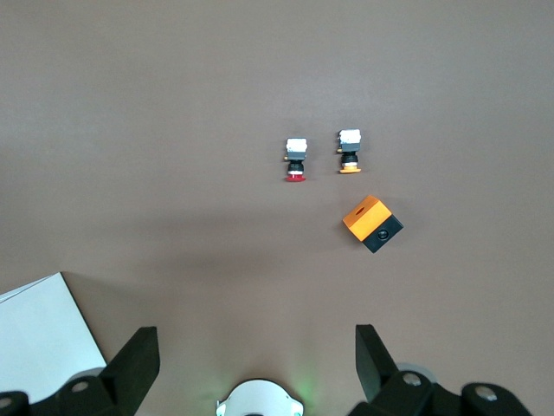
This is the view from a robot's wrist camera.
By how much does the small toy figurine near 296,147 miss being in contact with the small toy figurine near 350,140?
0.057 m.
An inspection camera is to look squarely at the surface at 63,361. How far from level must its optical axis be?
3°.
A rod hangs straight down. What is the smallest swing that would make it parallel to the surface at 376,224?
89°.
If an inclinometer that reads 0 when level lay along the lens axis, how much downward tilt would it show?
80°.
